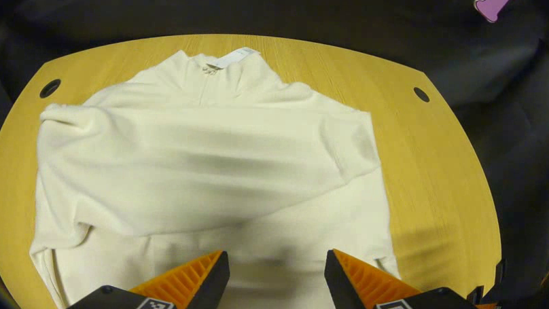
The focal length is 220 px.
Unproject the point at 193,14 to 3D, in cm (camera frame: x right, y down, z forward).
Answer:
(-15.1, -29.2, 29.9)

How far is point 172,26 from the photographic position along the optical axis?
0.319 m

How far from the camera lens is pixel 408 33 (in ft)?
1.168

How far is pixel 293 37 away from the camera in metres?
0.412

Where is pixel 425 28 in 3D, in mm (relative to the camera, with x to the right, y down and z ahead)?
(340, -342, 329)

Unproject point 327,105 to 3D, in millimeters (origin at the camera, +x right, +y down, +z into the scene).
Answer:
(78, -84, 310)

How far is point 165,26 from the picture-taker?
12.33 inches

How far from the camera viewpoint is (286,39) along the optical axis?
415 mm

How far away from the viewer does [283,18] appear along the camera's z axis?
0.357 meters

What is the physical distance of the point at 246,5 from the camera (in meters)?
0.306

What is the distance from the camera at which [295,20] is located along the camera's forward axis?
362 mm

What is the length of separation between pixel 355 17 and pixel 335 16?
40mm

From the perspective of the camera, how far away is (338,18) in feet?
1.136
